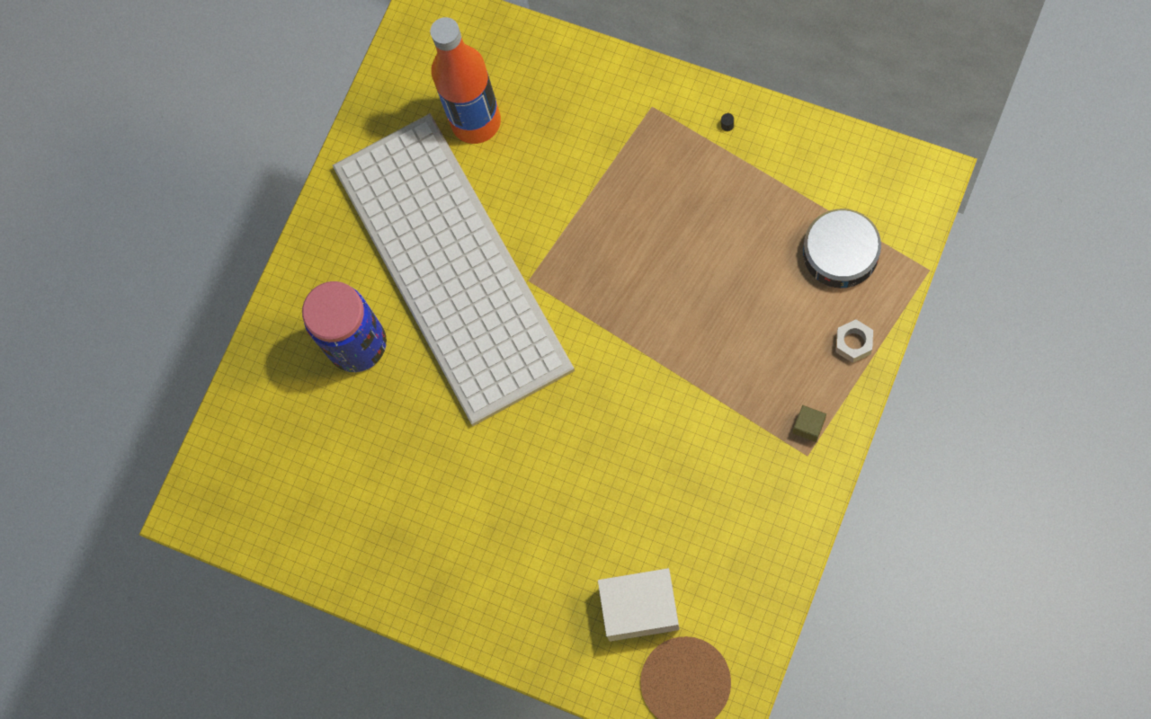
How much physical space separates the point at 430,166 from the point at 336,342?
0.887 ft

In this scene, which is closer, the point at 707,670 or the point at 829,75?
the point at 707,670

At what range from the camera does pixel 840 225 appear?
6.165ft

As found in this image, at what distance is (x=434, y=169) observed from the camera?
1962mm

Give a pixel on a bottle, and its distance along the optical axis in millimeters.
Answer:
[463,84], 1839 millimeters

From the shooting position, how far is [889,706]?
100.10 inches

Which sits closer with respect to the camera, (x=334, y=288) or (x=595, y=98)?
(x=334, y=288)

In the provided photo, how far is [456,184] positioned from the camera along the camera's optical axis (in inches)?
76.82

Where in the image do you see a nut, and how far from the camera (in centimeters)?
(860, 331), 186.6 centimeters

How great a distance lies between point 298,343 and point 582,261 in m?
0.338

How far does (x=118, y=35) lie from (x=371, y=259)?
124.4 centimetres

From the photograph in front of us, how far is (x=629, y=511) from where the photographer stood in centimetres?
184.7

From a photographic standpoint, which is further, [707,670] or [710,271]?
[710,271]

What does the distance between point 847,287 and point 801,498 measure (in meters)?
0.245

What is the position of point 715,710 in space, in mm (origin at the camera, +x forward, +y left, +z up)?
(1778, -147, -369)

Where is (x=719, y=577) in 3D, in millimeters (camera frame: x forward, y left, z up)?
(1820, -155, -235)

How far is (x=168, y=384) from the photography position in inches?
109.43

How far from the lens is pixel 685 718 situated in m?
1.778

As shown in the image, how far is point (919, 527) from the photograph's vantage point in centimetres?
261.2
